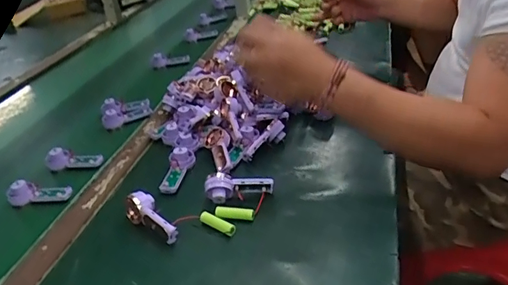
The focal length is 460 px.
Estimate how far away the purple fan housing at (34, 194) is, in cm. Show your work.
Edges: (6, 192), (72, 192)
Actual span: about 9.8 cm
Span in pixels = 72 - 6 = 66 px
Depth = focal length * actual span / span in pixels = 460 * 9.8 / 66 = 68.3 cm
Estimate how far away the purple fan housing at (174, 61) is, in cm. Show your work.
Edges: (151, 61), (189, 55)
Actual span: about 9.3 cm
Span in pixels = sqrt((189 - 151)^2 + (61 - 55)^2) = 38 px
Depth = focal length * actual span / span in pixels = 460 * 9.3 / 38 = 112.6 cm
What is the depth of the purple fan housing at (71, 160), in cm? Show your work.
Edges: (45, 159), (104, 159)
Actual span: about 9.6 cm
Span in pixels = 104 - 45 = 59 px
Depth = focal length * actual span / span in pixels = 460 * 9.6 / 59 = 74.8 cm
